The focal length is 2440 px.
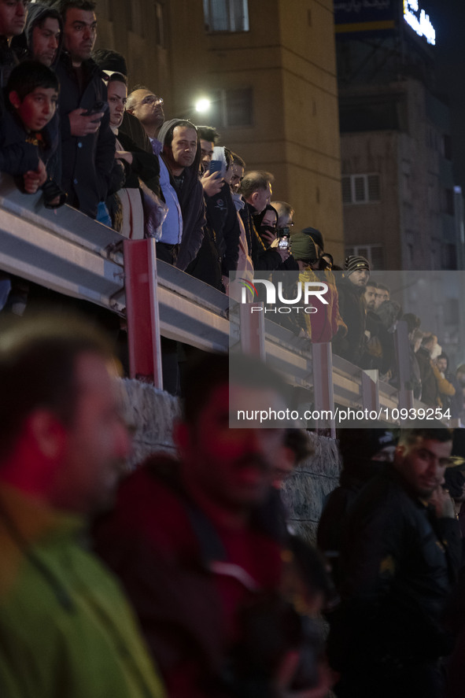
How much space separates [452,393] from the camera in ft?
100

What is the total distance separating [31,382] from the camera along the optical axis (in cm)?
399

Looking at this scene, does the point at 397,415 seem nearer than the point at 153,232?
No

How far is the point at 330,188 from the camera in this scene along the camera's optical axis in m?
68.4

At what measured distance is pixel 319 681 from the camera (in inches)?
205

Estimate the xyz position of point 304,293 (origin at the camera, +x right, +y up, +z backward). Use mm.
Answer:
(568, 437, -19314)

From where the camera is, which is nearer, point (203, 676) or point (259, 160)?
point (203, 676)

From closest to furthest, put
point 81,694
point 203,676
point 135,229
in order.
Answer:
1. point 81,694
2. point 203,676
3. point 135,229

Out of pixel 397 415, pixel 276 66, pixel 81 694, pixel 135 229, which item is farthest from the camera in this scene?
pixel 276 66

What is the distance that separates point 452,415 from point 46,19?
701 inches

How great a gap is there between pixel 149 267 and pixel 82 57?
2418 millimetres

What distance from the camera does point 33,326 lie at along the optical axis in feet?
13.6

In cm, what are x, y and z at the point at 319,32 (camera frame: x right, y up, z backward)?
(237, 865, -6662)

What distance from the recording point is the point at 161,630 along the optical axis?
183 inches

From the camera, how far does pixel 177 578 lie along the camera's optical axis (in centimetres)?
471

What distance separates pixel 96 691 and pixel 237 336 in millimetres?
11061

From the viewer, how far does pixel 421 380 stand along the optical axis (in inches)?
1083

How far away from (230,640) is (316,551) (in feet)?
3.58

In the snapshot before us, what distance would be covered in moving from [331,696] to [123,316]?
203cm

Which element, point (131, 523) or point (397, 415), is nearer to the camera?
point (131, 523)

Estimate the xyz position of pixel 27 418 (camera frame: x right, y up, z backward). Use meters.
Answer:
(-0.33, -0.11, -3.96)

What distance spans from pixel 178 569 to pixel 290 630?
15.1 inches

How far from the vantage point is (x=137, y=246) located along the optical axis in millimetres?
10980
